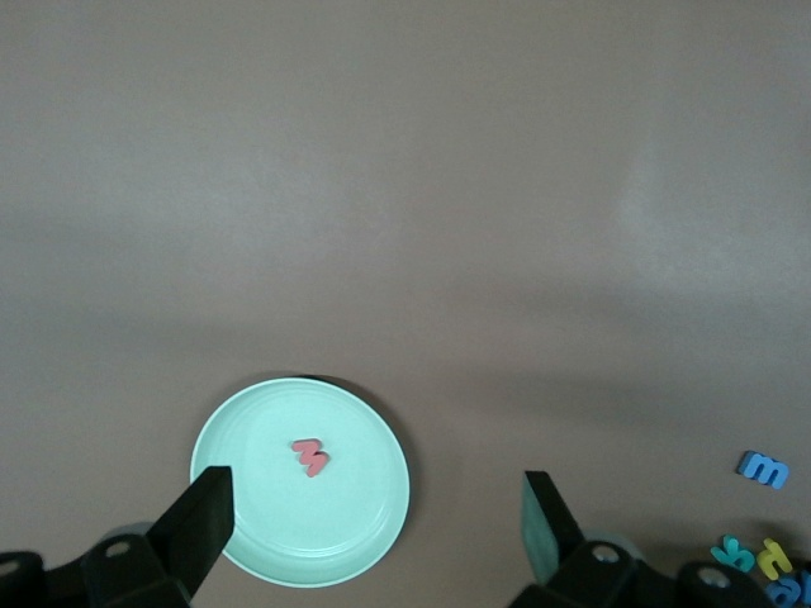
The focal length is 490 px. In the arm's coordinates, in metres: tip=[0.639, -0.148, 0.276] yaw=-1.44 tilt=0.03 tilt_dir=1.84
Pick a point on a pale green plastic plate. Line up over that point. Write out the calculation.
Pale green plastic plate: at (317, 531)
Spot straight below the gripper: (409, 349)
Gap right in the image ≈ -0.091 m
Gap up in the image ≈ -0.176 m
Image right, in the arm's axes = (cos(yaw), sin(yaw)) = (cos(-1.44), sin(-1.44)) = (0.130, -0.991)
Image up, in the arm's axes = (-sin(yaw), cos(yaw)) = (0.991, 0.130)
Move = gap right × image right + gap up × image up = -0.091 × (0.130, -0.991) + (-0.176) × (0.991, 0.130) = (-0.186, 0.067) m
Goal = tip + move = (0.639, -0.148) + (-0.186, 0.067) = (0.453, -0.081) m
Distance to move = √((-0.186)² + 0.067²) = 0.198 m
Lined up before moving (within 0.02 m)? 0.198 ≥ 0.02, so no
